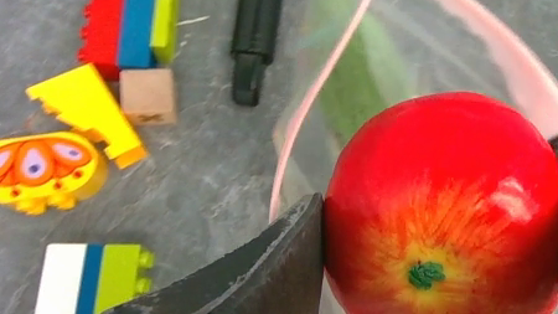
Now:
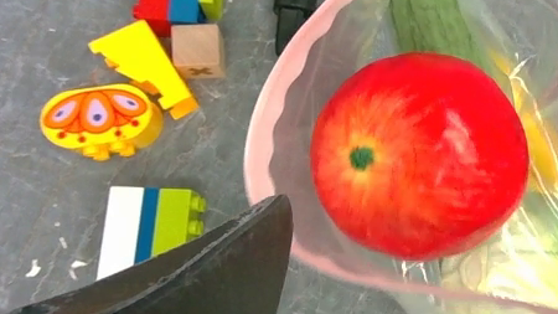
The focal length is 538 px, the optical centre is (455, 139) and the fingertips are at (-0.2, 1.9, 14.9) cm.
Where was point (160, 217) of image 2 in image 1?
[104, 276]
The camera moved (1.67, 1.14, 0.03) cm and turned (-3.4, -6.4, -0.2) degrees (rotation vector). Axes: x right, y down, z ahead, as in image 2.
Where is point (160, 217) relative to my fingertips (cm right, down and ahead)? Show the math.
Same point in image 1: (104, 276)
Lens distortion: small
Without the rotation = (104, 276) rotated by (3.4, 6.4, 0.2) degrees = (187, 234)
Parallax in x = 187 - 160 = 27 px
Pixels from centre = 187 - 455 = -268 px
Depth = (focal length * move right - pixels from centre * move ahead) / parallax = (538 * 1.67 - (-268) * 0.03) / 27 = (898.46 - (-8.04)) / 27 = 906.5 / 27 = 33.6 cm
Right of the camera: about -18.6 cm
Down from the camera: about 4.9 cm
Offset = (right, down, depth) - fingertips = (-18.6, 4.9, 33.6) - (-0.2, 1.9, 14.9) = (-18.4, 3.0, 18.7) cm
Between the fingers? no
